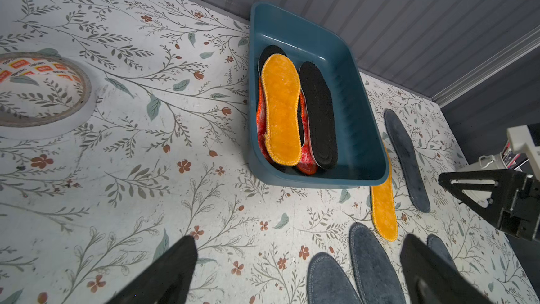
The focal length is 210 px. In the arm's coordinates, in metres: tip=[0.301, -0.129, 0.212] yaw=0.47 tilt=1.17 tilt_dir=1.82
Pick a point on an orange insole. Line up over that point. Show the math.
Orange insole: at (280, 79)
Going straight down, the gripper lands at: (217, 274)
Offset right in the image ≈ 0.040 m
Offset up in the image ≈ 0.276 m
Image right, in the arm's axes = (cos(yaw), sin(yaw)) = (cos(0.47), sin(0.47)) = (0.892, 0.453)
Image up, in the arm's axes = (-sin(yaw), cos(yaw)) = (-0.453, 0.892)
Move = offset right × image right + offset up × image up = 0.040 × (0.892, 0.453) + 0.276 × (-0.453, 0.892) = (-0.089, 0.264) m
New position = tip + move = (0.301, -0.129) + (-0.089, 0.264) = (0.212, 0.135) m
Distance to move = √((-0.089)² + 0.264²) = 0.279 m
Lined up to begin with (within 0.02 m)? 0.279 ≥ 0.02, so no
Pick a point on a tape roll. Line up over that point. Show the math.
Tape roll: at (50, 91)
Going straight down, the gripper lands at: (217, 274)
Offset right in the image ≈ -0.224 m
Offset up in the image ≈ 0.158 m
Image right, in the arm's axes = (cos(yaw), sin(yaw)) = (cos(0.47), sin(0.47)) = (0.892, 0.453)
Image up, in the arm's axes = (-sin(yaw), cos(yaw)) = (-0.453, 0.892)
Move = offset right × image right + offset up × image up = -0.224 × (0.892, 0.453) + 0.158 × (-0.453, 0.892) = (-0.271, 0.039) m
New position = tip + move = (0.301, -0.129) + (-0.271, 0.039) = (0.030, -0.090) m
Distance to move = √((-0.271)² + 0.039²) = 0.274 m
Lined up to begin with (within 0.02 m)? 0.274 ≥ 0.02, so no
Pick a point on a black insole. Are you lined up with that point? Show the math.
Black insole: at (315, 90)
Going straight down, the gripper lands at: (217, 274)
Offset right in the image ≈ 0.121 m
Offset up in the image ≈ 0.298 m
Image right, in the arm's axes = (cos(yaw), sin(yaw)) = (cos(0.47), sin(0.47)) = (0.892, 0.453)
Image up, in the arm's axes = (-sin(yaw), cos(yaw)) = (-0.453, 0.892)
Move = offset right × image right + offset up × image up = 0.121 × (0.892, 0.453) + 0.298 × (-0.453, 0.892) = (-0.027, 0.321) m
New position = tip + move = (0.301, -0.129) + (-0.027, 0.321) = (0.274, 0.192) m
Distance to move = √((-0.027)² + 0.321²) = 0.322 m
Lined up (within 0.02 m)? 0.322 ≥ 0.02, so no
